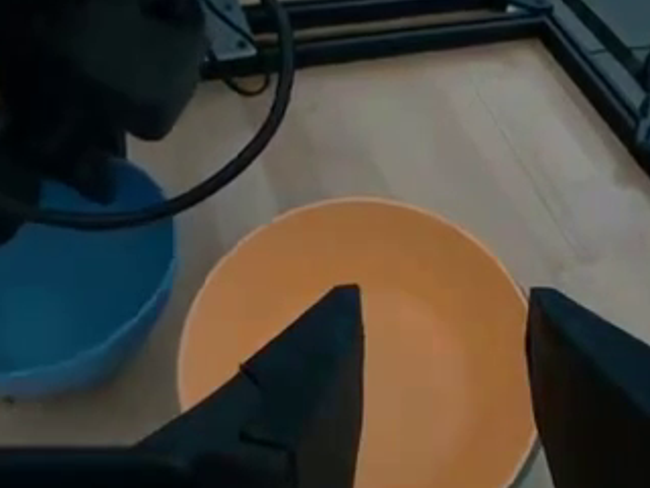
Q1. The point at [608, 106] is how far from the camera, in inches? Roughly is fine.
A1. 22

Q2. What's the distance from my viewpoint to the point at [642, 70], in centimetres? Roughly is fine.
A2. 182

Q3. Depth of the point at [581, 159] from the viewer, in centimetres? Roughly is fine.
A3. 53

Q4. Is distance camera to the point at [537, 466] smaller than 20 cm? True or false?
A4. false

